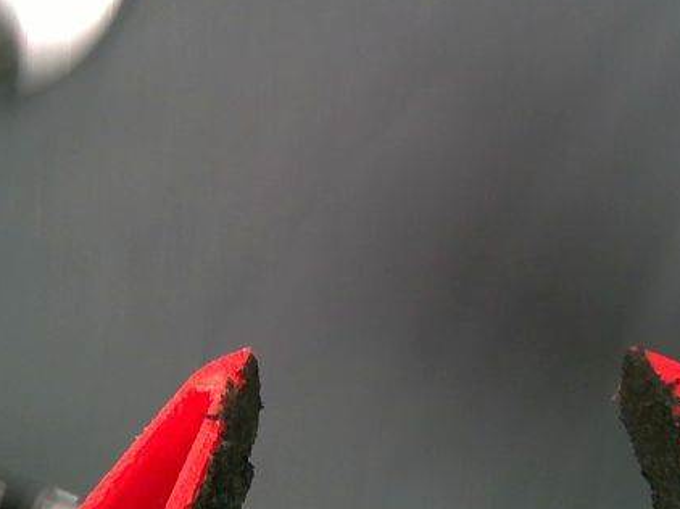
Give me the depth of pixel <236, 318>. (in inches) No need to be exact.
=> 10 in.
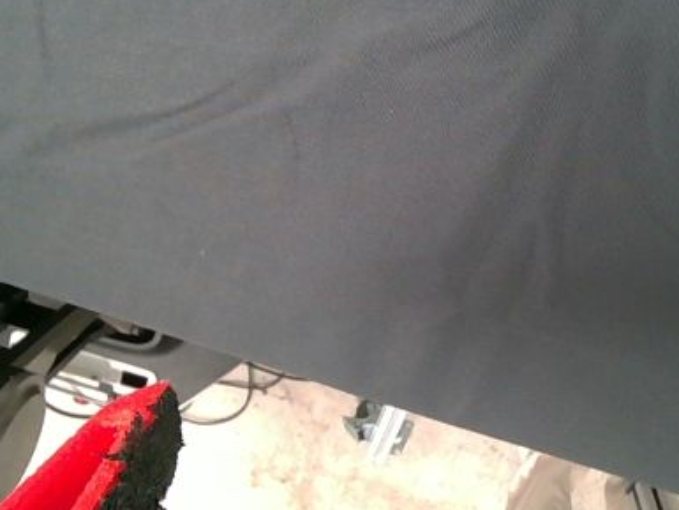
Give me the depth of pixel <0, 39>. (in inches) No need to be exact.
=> 8 in.
